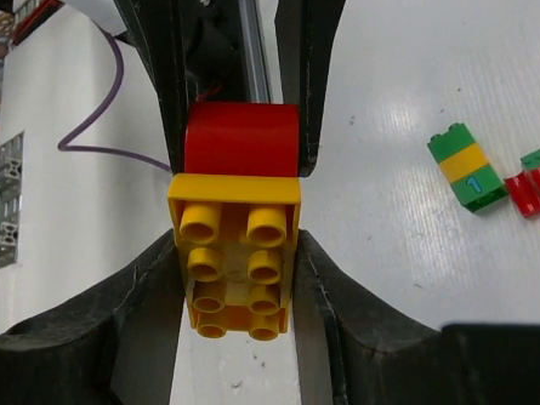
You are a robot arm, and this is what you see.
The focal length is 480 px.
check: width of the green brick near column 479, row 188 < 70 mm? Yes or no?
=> Yes.
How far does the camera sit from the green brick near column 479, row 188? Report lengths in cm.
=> 34 cm.
